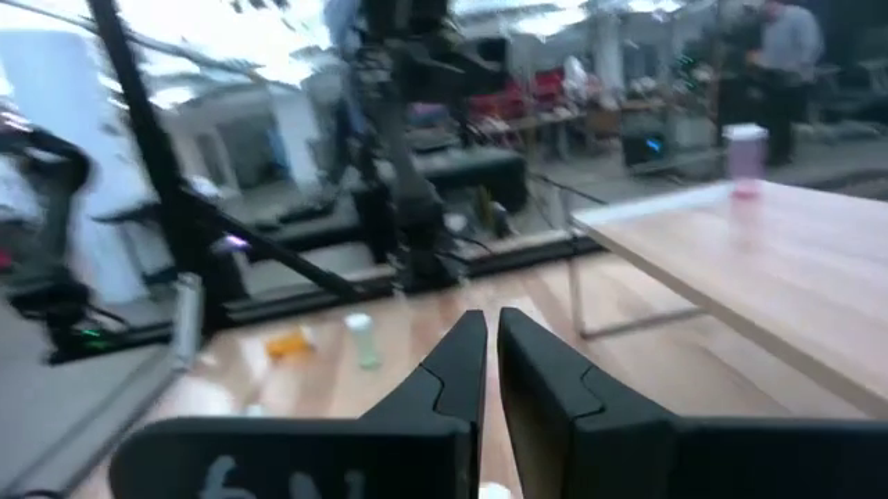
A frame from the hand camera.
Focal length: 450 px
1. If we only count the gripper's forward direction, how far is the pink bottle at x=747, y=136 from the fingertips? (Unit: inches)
Approximately 12.4 in.
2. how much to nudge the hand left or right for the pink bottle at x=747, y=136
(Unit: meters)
Roughly 0.255 m right for the pink bottle at x=747, y=136.
